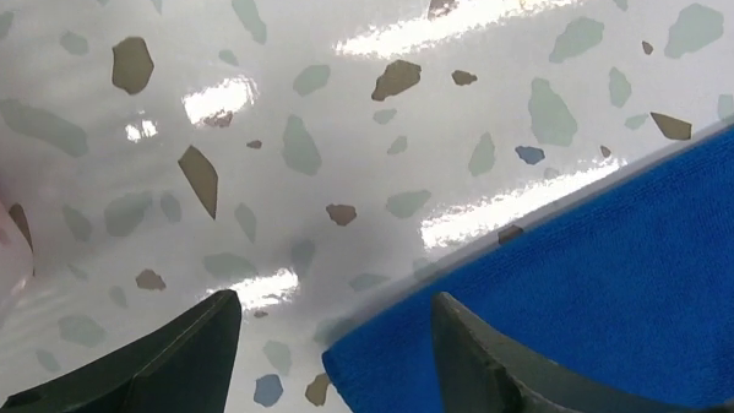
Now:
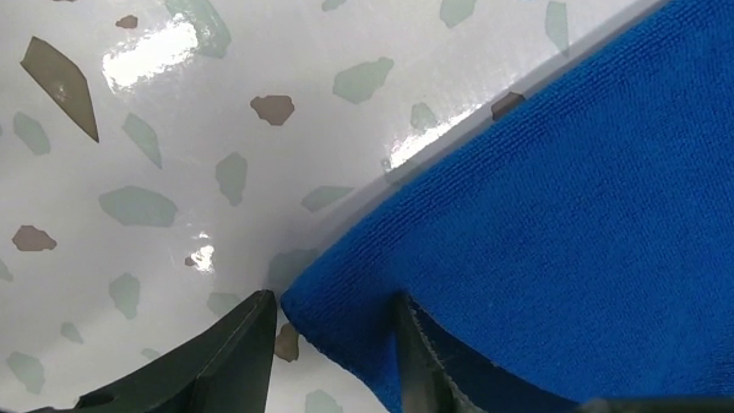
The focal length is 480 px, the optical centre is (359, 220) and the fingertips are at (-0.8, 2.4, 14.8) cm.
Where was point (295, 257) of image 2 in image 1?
[338, 324]
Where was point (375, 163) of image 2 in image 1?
[408, 262]
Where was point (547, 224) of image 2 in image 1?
[530, 327]
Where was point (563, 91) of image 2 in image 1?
[548, 232]
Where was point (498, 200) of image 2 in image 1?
[496, 304]
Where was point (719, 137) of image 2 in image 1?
[666, 280]
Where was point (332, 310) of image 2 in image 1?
[361, 372]
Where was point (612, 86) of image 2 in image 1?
[583, 235]
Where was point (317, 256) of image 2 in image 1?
[356, 326]
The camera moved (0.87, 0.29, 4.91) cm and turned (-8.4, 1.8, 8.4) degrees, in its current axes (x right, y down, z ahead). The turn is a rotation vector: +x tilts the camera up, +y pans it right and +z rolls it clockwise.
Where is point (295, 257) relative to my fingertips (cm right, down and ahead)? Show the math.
In image 1: (338, 324)
Lens distortion: small
With the camera's turn undone = (338, 324) rotated by (8.4, -1.8, -8.4) degrees = (334, 255)
Disparity in x = 334 − 295 = 39 px
Pixels from centre = 334 − 359 = -25 px
Depth = (focal length × move right − pixels from centre × move ahead) ÷ disparity = (480 × 0.87 − (-25) × 4.91) ÷ 39 = (417.6 − (-122.75)) ÷ 39 = 540.35 ÷ 39 = 13.9 cm
Right of the camera = (x − centre x) × depth ÷ focal length = (295 − 359) × 13.9 ÷ 480 = -1.9 cm
Down from the camera = (y − centre y) × depth ÷ focal length = (257 − 220) × 13.9 ÷ 480 = 1.1 cm
Offset = (right, down, depth) − fingertips = (-1.9, 1.1, 13.9) − (-0.8, 2.4, 14.8) = (-1.1, -1.3, -0.9) cm
Would closing now pinch that exact spot? maybe
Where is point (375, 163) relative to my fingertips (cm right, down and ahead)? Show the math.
In image 1: (408, 262)
Lens distortion: small
With the camera's turn undone = (408, 262) rotated by (8.4, -1.8, -8.4) degrees = (393, 185)
Disparity in y = 185 − 163 = 22 px
Pixels from centre = 185 − 220 = -35 px
Depth = (focal length × move down − pixels from centre × move ahead) ÷ disparity = (480 × 0.29 − (-35) × 4.91) ÷ 22 = (139.2 − (-171.85)) ÷ 22 = 311.05 ÷ 22 = 14.1 cm
Right of the camera = (x − centre x) × depth ÷ focal length = (375 − 359) × 14.1 ÷ 480 = 0.5 cm
Down from the camera = (y − centre y) × depth ÷ focal length = (163 − 220) × 14.1 ÷ 480 = -1.7 cm
Offset = (right, down, depth) − fingertips = (0.5, -1.7, 14.1) − (-0.8, 2.4, 14.8) = (1.3, -4.1, -0.7) cm
Would closing now pinch that exact spot? no
